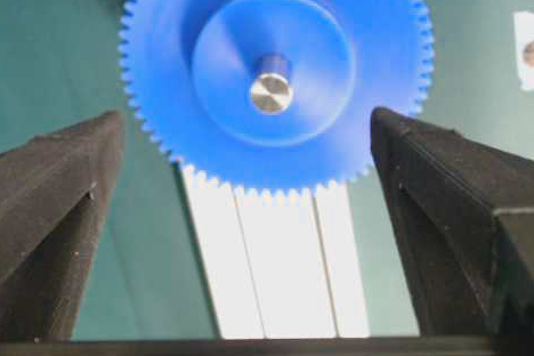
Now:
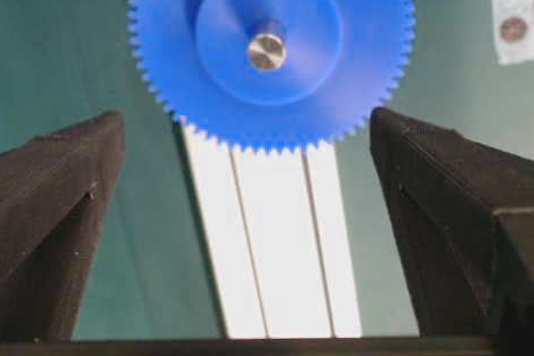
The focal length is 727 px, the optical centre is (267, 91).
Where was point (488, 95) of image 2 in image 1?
[510, 123]
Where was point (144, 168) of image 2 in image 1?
[141, 202]
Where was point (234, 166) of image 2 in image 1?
[237, 202]
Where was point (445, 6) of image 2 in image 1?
[464, 29]
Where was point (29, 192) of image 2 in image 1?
on the gripper
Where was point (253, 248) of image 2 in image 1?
[258, 287]
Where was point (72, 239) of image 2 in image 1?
on the gripper
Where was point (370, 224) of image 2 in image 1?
[383, 260]
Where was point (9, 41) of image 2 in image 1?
out of view
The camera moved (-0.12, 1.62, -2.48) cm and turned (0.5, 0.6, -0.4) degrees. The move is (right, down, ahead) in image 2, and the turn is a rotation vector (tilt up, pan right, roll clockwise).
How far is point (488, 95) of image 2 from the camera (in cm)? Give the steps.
Same point in image 1: (510, 123)
Lens distortion: small
Corrected for the turn = (510, 123) rotated by (-0.5, -0.6, 0.4) degrees = (501, 131)
Shift in y = 131 − 95 = 36 px
Pixels from centre = 131 − 91 = 40 px
Depth = (focal length × move down − pixels from centre × move ahead) / shift = (727 × 1.62 − 40 × (-2.48)) / 36 = (1177.74 − (-99.2)) / 36 = 1276.94 / 36 = 35.5 cm
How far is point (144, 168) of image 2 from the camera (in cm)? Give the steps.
Same point in image 1: (141, 202)
Lens distortion: small
Corrected for the turn = (141, 202) rotated by (-0.5, -0.6, 0.4) degrees = (132, 208)
Shift in y = 208 − 168 = 40 px
Pixels from centre = 208 − 91 = 117 px
Depth = (focal length × move down − pixels from centre × move ahead) / shift = (727 × 1.62 − 117 × (-2.48)) / 40 = (1177.74 − (-290.16)) / 40 = 1467.9 / 40 = 36.7 cm
